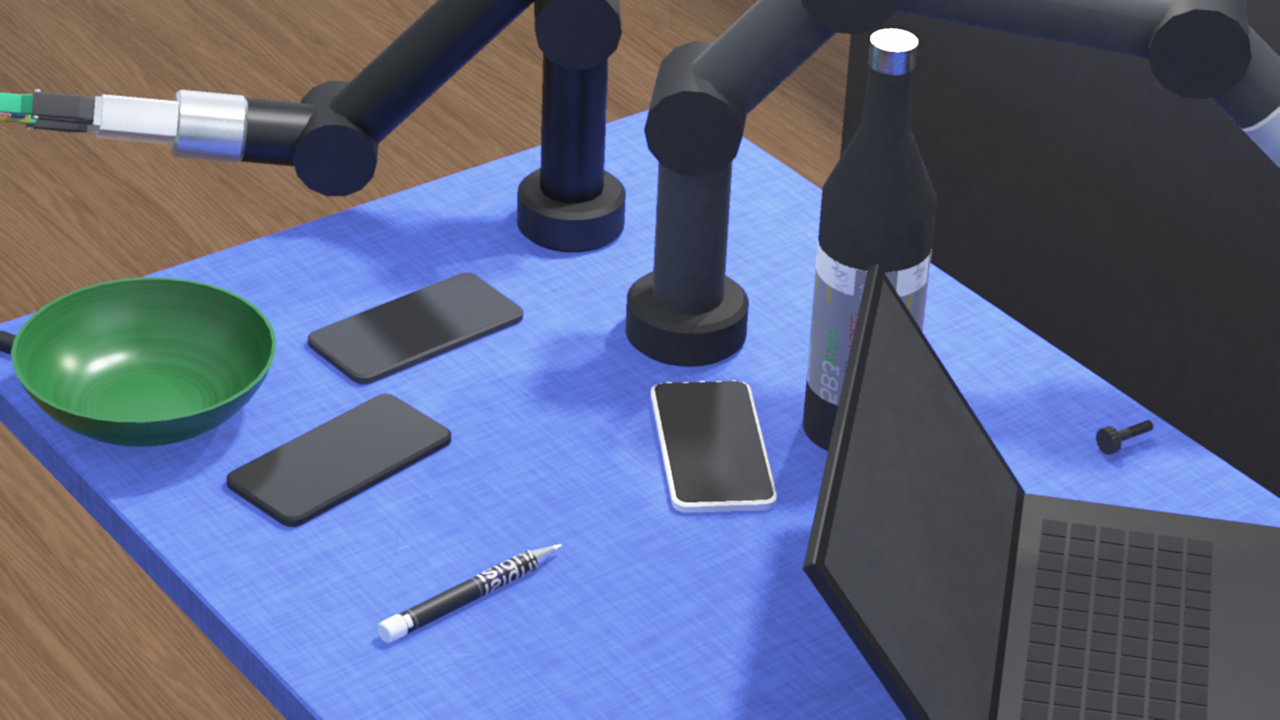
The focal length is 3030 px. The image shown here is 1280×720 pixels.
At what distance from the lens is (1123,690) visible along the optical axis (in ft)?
6.075

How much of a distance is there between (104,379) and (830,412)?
0.503m

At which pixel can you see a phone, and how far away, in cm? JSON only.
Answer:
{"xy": [414, 328], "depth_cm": 216.4}

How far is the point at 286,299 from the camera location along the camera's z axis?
2.204 meters

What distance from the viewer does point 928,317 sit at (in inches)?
87.31

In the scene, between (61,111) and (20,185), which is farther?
(20,185)

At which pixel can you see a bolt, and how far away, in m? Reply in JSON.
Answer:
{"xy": [1115, 437], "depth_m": 2.070}

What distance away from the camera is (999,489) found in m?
1.979

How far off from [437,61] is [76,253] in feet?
4.597

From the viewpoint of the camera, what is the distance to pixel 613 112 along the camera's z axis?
12.605 ft

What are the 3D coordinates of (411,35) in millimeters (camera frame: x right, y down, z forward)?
(-167, -237, 2217)

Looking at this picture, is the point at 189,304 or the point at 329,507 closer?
the point at 329,507

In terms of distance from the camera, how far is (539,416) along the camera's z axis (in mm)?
2093

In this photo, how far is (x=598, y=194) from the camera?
2.274 meters

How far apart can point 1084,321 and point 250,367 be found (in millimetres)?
726

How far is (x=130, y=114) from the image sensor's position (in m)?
2.213

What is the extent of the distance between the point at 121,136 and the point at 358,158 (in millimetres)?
176

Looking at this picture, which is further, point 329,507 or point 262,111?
point 262,111

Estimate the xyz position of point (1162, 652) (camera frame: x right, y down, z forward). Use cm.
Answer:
(32.5, 18.2, 188.4)
